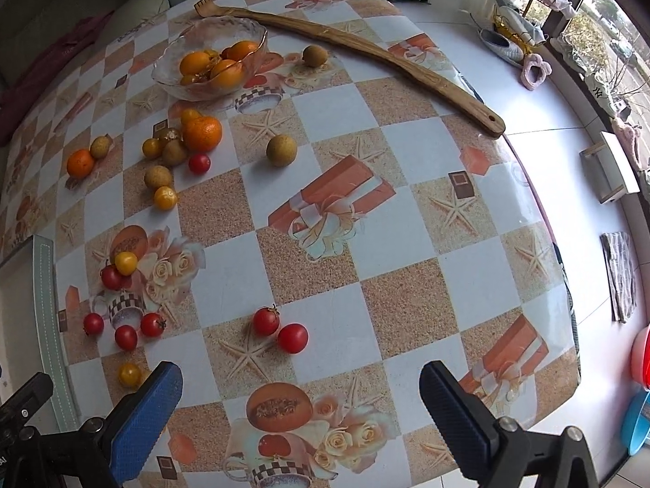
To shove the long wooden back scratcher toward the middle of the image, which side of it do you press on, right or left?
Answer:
Right
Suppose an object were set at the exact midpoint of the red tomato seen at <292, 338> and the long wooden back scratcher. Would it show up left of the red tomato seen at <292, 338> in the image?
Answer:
No
